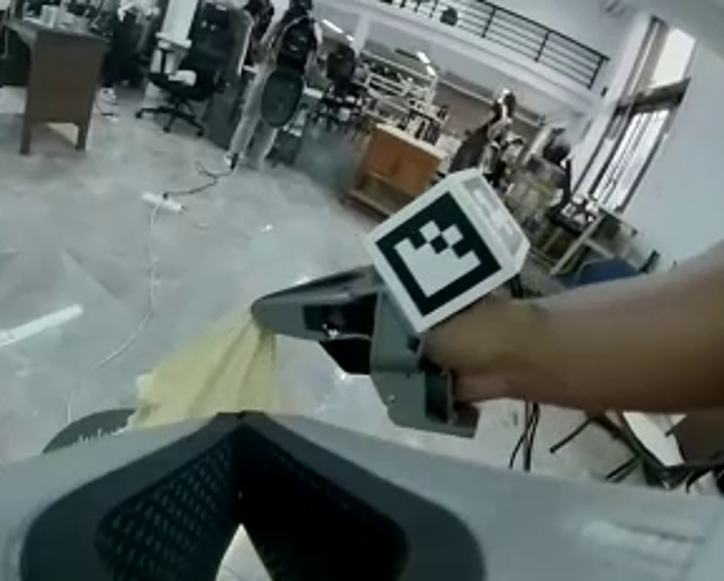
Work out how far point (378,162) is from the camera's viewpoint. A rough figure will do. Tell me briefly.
The depth of point (378,162) is 3.1 m.

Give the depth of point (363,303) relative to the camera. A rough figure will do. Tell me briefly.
Point (363,303) appears at a camera distance of 0.3 m.

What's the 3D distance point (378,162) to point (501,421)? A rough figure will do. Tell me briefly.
From point (378,162) to point (501,421) it is 2.1 m.

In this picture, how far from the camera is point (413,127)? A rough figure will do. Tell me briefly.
From the viewpoint of this photo, point (413,127) is 4.7 m away.

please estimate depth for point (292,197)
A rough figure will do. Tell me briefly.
From where the picture was taken, point (292,197) is about 2.9 m away.

